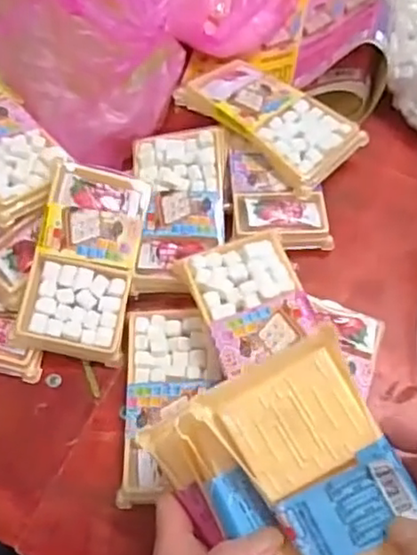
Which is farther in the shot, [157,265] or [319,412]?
[157,265]

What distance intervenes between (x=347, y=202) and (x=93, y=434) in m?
0.268

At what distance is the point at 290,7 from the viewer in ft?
1.968

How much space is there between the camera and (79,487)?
406 millimetres

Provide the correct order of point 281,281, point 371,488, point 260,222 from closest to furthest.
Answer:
point 371,488, point 281,281, point 260,222

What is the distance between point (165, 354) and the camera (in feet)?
1.445

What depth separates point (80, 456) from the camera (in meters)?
0.417

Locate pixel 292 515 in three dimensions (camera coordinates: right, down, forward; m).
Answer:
(0.041, 0.114, 0.302)

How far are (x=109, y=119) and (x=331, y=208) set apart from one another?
18.6 cm

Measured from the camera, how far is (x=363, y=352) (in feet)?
1.405

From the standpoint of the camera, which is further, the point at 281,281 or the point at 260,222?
the point at 260,222

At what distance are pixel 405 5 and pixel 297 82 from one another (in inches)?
4.45

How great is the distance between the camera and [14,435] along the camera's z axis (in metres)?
0.427

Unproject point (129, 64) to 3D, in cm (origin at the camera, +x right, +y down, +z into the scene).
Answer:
(-6.1, -16.4, 50.4)

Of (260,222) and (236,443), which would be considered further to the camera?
(260,222)

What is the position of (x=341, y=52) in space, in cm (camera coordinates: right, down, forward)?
(10.3, -17.4, 50.9)

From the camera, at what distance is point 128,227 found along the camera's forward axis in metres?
0.460

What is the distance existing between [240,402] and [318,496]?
0.191ft

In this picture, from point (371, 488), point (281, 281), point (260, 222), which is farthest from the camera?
point (260, 222)

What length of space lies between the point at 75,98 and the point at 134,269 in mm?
146

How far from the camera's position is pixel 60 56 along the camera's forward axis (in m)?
0.506

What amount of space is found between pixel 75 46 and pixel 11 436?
294 millimetres

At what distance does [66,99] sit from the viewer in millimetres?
504
